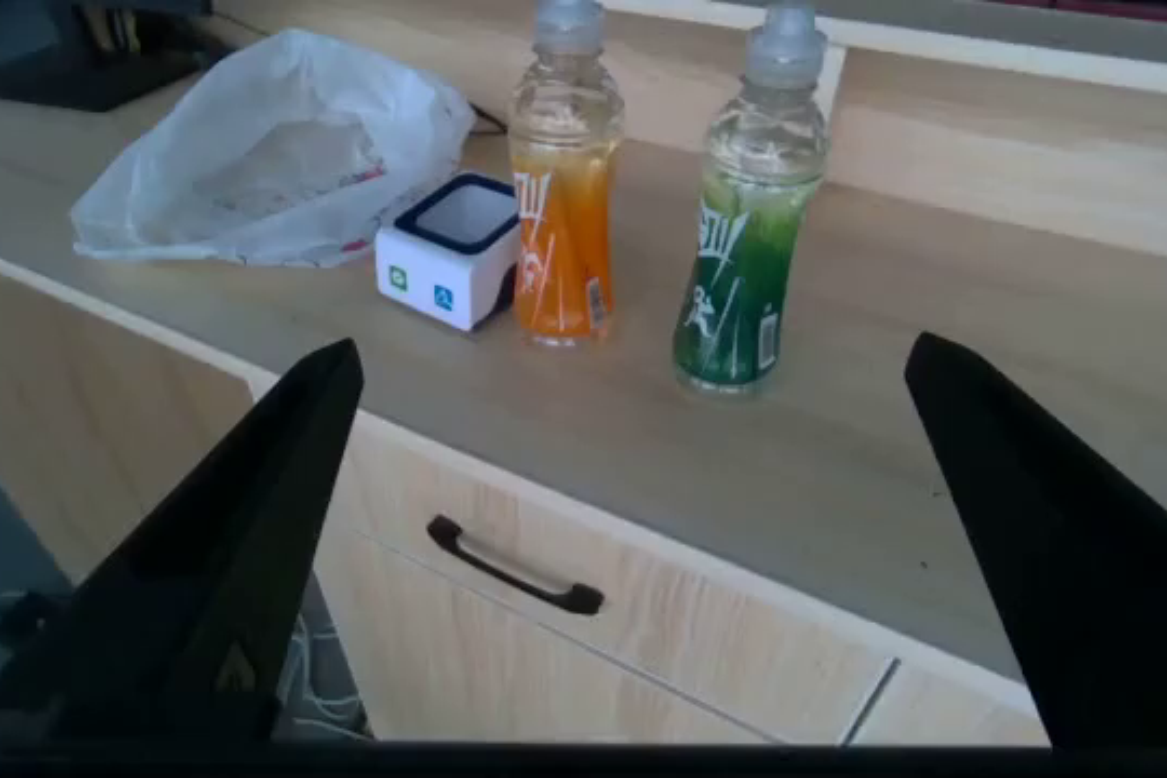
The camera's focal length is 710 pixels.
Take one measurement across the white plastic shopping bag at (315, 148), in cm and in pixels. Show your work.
True span ≈ 30.1 cm
Opposite edges: (135, 141), (461, 154)
Span in the image = √((461 − 135)² + (154 − 141)²) = 326 px
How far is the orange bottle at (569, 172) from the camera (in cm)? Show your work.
True span ≈ 6.0 cm
Opposite edges: (513, 172), (612, 172)
Span in the image = 612 − 513 = 99 px
Depth = focal length × true span / span in the image = 710 × 6.0 / 99 = 43.0 cm
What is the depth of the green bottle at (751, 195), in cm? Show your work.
True span ≈ 5.7 cm
Opposite edges: (703, 188), (806, 205)
Span in the image = √((806 − 703)² + (205 − 188)²) = 104 px
Depth = focal length × true span / span in the image = 710 × 5.7 / 104 = 38.9 cm
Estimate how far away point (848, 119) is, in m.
0.703
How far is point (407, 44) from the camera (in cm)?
90.3
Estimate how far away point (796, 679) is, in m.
0.422
